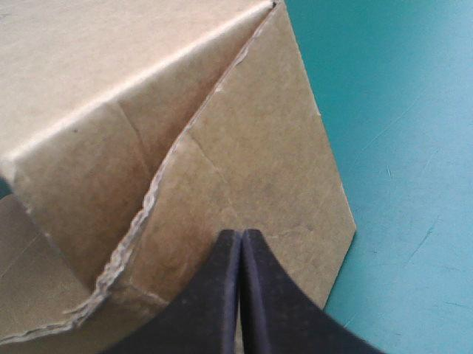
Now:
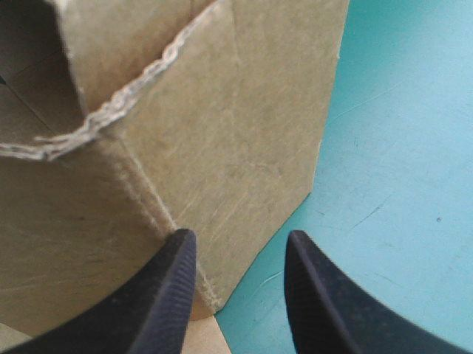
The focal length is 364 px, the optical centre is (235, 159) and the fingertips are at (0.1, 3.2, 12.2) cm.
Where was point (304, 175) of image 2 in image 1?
[340, 220]
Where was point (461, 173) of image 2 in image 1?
out of view
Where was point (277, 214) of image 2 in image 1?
[327, 266]
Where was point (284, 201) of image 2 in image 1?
[329, 251]
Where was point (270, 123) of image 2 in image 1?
[277, 196]
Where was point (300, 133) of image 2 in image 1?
[314, 188]
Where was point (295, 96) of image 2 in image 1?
[291, 163]
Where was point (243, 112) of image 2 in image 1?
[242, 202]
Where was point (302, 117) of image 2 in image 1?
[308, 175]
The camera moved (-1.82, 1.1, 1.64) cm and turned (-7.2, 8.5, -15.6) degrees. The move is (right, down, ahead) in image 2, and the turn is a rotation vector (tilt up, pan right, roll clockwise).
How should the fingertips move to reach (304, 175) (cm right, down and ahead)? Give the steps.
In image 1: (340, 220)
Lens distortion: small
Without the rotation = (340, 220) rotated by (7.2, -8.5, 15.6) degrees = (270, 191)
Parallax in x = 270 - 304 = -34 px
Pixels from centre = 270 - 235 = 35 px
Depth = (focal length * move right - pixels from centre * move ahead) / parallax = (364 * (-1.82) - 35 * 1.64) / (-34) = (-662.48 - 57.4) / (-34) = -719.88 / (-34) = 21.2 cm
Right of the camera = (x - centre x) * depth / focal length = (304 - 235) * 21.2 / 364 = 4.0 cm
Down from the camera = (y - centre y) * depth / focal length = (175 - 159) * 21.2 / 364 = 0.9 cm
From the fingertips = (right, down, depth) - fingertips = (4.0, 0.9, 21.2) - (0.1, 3.2, 12.2) = (3.9, -2.3, 9.0) cm
Is that point where the fingertips would close? no
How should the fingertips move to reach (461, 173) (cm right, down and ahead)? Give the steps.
In image 1: out of view, so can't triangulate
Estimated depth ~ 25.5 cm
Right of the camera ~ 15.6 cm
Down from the camera ~ 1.0 cm
From the fingertips = (right, down, depth) - fingertips = (15.6, 1.0, 25.5) - (0.1, 3.2, 12.2) = (15.5, -2.2, 13.3) cm
Is that point where the fingertips would close? no
